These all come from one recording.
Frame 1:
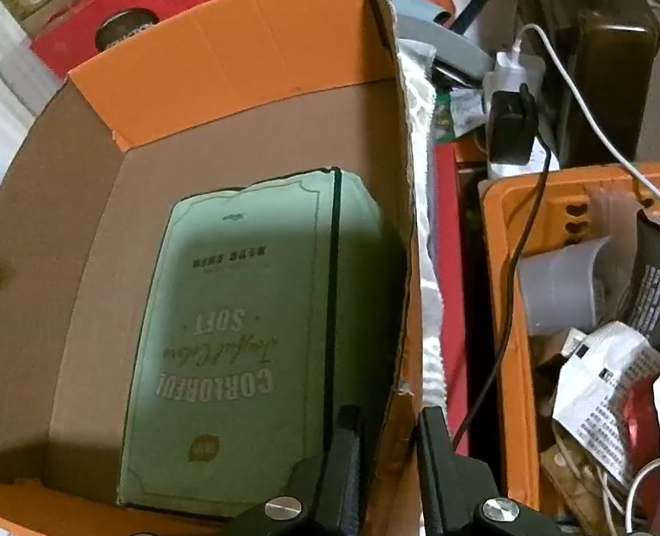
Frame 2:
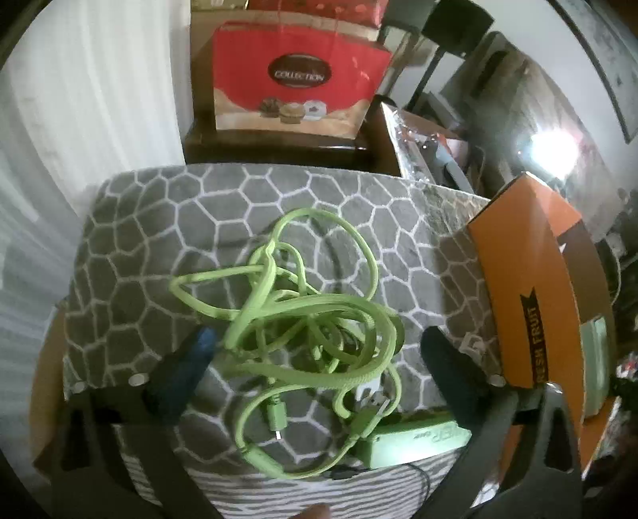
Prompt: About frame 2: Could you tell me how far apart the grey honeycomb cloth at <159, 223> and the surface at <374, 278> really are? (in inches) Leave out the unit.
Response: 6.5

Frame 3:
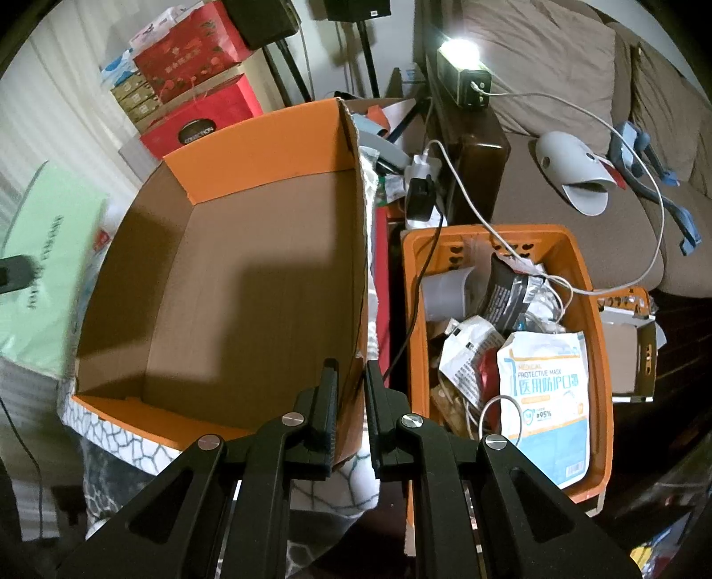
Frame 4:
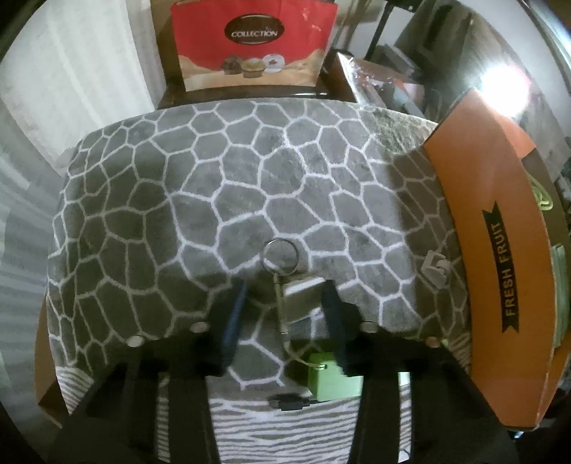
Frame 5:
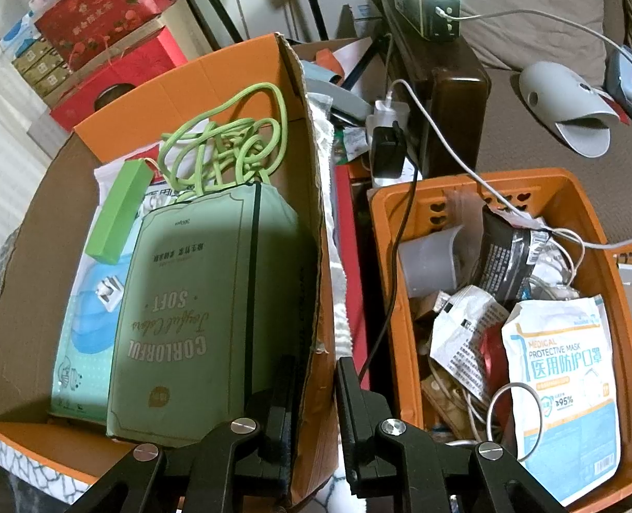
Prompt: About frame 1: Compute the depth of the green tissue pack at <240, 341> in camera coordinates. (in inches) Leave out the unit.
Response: 5.6

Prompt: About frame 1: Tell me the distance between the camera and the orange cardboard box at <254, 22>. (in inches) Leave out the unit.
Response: 10.6

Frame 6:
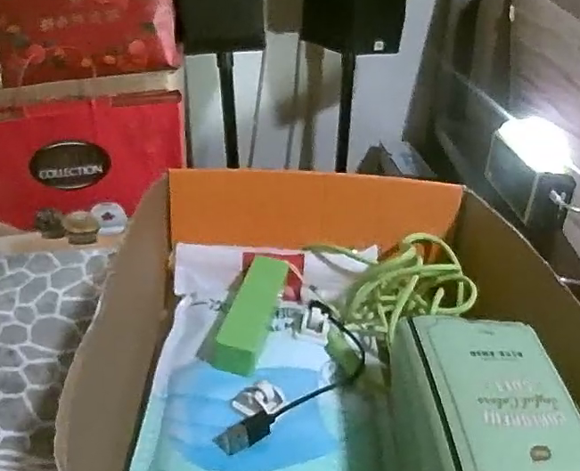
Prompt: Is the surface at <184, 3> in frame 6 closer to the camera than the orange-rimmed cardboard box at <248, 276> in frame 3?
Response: no

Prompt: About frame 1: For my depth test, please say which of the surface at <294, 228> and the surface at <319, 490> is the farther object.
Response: surface at <294, 228>

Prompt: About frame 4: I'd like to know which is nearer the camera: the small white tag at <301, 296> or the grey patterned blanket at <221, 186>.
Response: small white tag

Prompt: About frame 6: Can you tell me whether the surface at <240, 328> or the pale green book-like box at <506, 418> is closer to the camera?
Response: pale green book-like box at <506, 418>

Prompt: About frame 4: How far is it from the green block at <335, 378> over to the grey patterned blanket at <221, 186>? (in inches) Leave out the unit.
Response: 5.4

